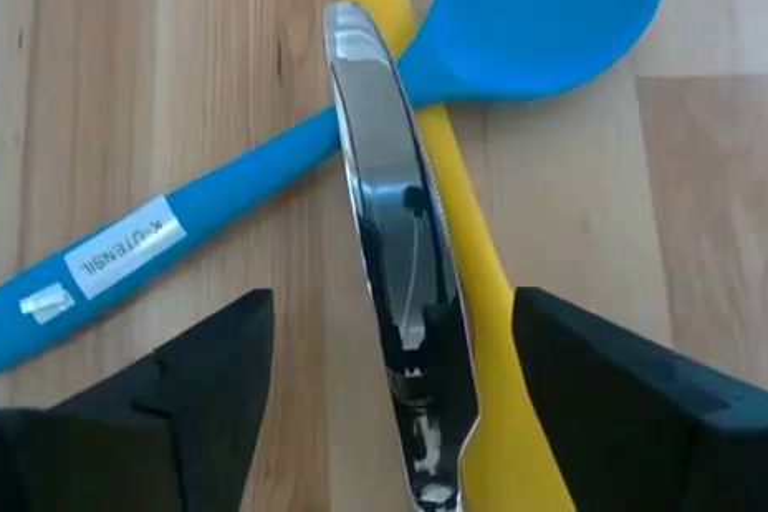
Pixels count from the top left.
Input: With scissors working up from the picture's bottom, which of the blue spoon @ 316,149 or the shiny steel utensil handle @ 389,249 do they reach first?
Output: The shiny steel utensil handle.
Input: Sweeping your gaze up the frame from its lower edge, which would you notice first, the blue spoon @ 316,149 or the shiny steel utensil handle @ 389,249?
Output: The shiny steel utensil handle.
